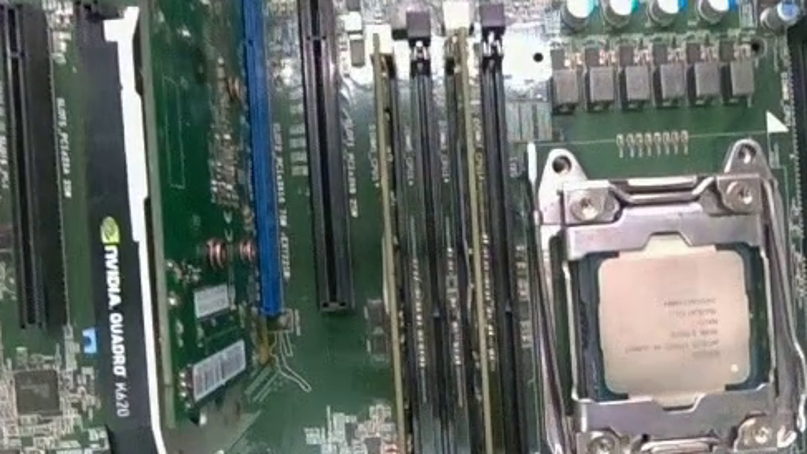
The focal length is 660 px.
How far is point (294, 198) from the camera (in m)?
0.19
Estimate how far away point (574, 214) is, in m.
0.19
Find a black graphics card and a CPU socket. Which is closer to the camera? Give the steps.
Black graphics card: at (111, 249), depth ≈ 11.9 cm
CPU socket: at (670, 317), depth ≈ 18.8 cm
Depths: 11.9 < 18.8
Closer: black graphics card
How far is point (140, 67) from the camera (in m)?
0.12
